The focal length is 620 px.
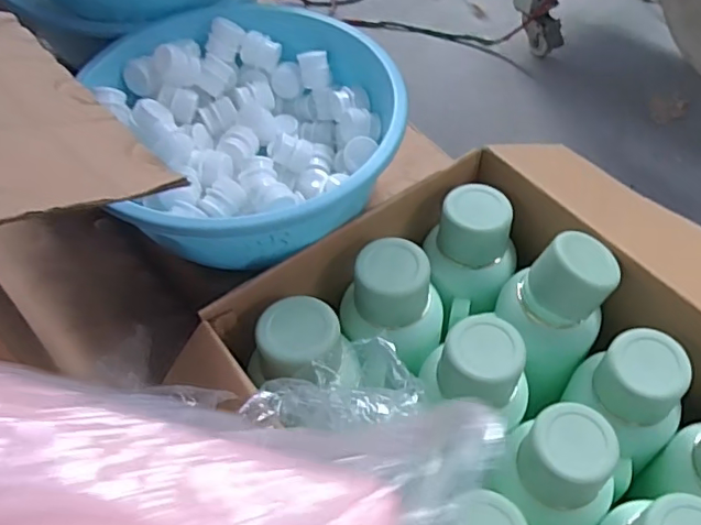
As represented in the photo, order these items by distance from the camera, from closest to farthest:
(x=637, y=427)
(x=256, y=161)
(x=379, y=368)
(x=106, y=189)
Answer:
(x=106, y=189), (x=379, y=368), (x=637, y=427), (x=256, y=161)

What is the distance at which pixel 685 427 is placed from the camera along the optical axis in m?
0.63

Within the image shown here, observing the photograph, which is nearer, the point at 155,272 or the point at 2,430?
the point at 2,430

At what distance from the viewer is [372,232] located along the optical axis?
742 millimetres

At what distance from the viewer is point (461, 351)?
619 mm

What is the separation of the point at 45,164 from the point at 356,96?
38.5 centimetres

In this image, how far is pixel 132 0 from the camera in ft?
2.62

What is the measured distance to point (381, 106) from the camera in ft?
2.46

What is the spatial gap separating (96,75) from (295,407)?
444mm

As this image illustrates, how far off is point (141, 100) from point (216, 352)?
0.996 ft

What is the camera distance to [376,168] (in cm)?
66.0

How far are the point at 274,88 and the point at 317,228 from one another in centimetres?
23.7

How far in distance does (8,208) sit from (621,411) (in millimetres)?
578

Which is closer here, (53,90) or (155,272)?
(53,90)

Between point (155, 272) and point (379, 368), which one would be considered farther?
point (155, 272)

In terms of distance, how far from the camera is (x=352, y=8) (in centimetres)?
148.2

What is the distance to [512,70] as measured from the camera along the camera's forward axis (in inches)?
52.80

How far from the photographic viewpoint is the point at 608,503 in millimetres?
599

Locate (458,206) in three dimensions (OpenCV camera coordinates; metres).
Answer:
(0.130, -0.066, 0.731)

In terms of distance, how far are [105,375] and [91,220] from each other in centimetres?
32.4

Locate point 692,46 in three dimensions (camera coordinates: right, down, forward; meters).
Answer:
(0.698, -0.438, 1.213)

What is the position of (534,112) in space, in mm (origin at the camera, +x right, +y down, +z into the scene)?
(381, -306, 1256)

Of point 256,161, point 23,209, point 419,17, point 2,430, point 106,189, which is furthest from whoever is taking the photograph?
point 419,17
